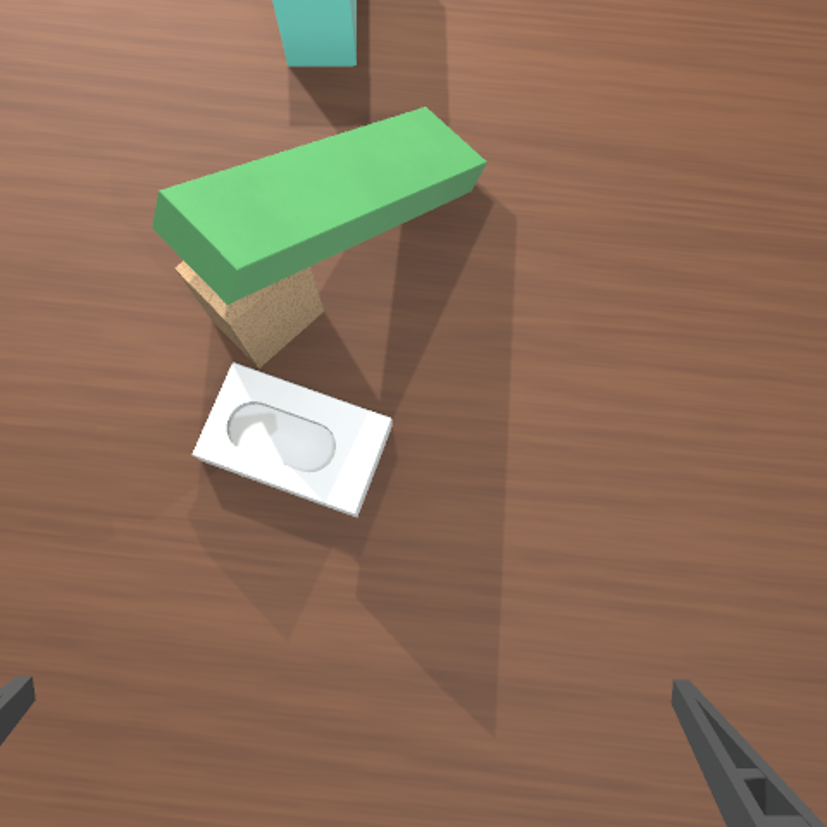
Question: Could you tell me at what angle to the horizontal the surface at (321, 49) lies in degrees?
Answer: about 90°

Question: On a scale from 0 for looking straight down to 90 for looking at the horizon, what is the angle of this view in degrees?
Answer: about 14°

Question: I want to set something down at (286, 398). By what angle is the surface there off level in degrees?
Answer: about 1°

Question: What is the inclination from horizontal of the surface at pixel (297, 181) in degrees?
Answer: about 32°

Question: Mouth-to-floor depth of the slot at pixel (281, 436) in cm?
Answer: about 0.7 centimeters

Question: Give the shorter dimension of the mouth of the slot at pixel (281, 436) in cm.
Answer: about 2.7 centimeters

